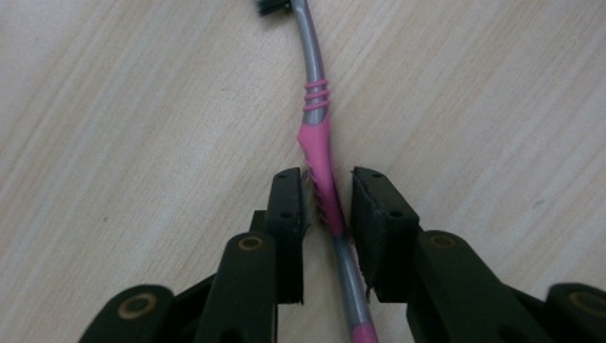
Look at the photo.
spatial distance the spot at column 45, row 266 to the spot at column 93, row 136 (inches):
2
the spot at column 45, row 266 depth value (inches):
5
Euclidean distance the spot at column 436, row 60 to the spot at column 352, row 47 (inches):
1
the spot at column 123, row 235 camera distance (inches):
5
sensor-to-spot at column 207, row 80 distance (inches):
4
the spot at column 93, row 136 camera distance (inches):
4
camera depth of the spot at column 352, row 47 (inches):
4
